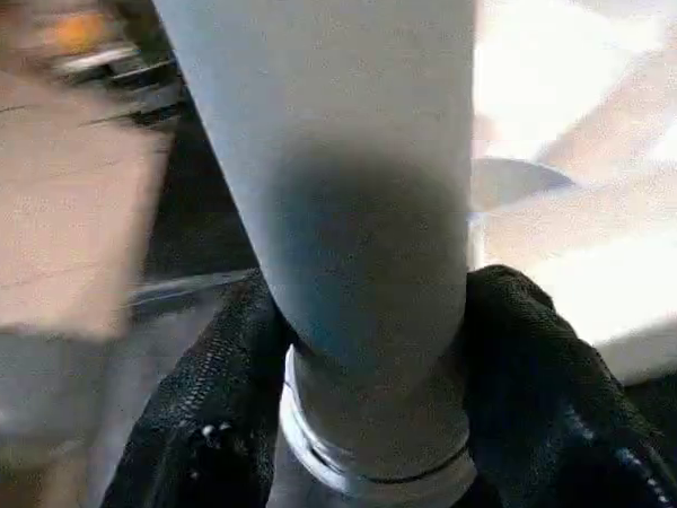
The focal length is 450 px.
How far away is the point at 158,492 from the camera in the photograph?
0.056m

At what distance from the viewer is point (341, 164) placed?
57 millimetres

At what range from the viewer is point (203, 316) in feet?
0.638

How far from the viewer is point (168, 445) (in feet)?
0.196

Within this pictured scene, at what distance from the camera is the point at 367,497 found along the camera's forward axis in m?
0.106

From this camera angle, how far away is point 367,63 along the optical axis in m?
0.049

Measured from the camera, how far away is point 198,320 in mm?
193

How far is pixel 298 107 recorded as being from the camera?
53 mm

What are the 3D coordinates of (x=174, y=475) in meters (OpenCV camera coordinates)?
(-0.021, 0.029, 0.057)

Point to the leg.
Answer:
[340,204]
